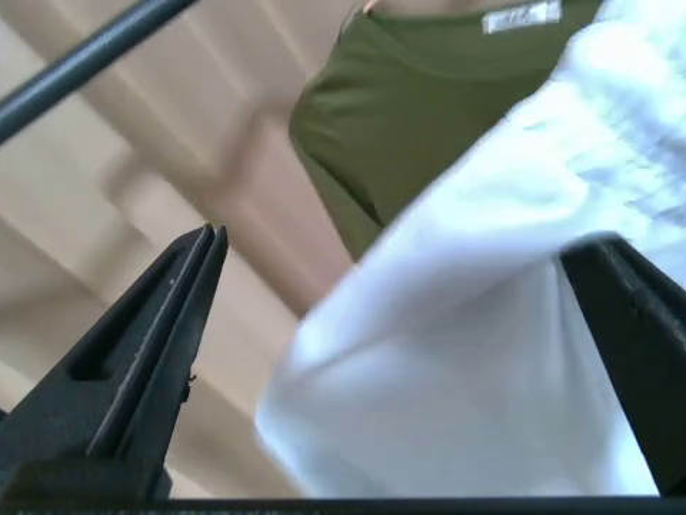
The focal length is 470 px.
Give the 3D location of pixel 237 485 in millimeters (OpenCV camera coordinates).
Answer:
(-172, 371, 757)

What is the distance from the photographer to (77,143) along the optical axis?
17.29 inches

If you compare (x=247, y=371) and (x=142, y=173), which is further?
(x=247, y=371)

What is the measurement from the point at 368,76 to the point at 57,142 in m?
0.296

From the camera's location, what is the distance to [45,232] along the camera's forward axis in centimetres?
55.5

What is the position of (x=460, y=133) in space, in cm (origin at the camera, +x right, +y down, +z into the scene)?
(11.5, -12.2, 45.4)

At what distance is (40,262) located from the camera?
55.9 cm

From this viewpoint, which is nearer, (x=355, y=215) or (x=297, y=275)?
(x=355, y=215)

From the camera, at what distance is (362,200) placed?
57.3 cm

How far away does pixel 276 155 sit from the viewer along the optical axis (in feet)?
1.865

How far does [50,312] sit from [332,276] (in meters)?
0.365

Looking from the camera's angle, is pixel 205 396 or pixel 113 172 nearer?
pixel 113 172

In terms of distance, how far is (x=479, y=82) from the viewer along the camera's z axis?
1.360ft

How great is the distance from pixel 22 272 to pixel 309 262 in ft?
1.162

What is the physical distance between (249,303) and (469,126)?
12.76 inches

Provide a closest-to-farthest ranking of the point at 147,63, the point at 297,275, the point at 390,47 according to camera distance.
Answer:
the point at 390,47 → the point at 147,63 → the point at 297,275

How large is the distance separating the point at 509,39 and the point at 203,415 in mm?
649

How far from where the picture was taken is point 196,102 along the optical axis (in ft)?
1.750

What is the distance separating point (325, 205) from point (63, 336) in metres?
0.355

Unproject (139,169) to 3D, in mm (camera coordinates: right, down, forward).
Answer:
(-201, -87, 463)

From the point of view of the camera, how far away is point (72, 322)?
0.579m

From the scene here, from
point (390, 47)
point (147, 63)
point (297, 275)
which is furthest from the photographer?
point (297, 275)

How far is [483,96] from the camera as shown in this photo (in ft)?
1.382
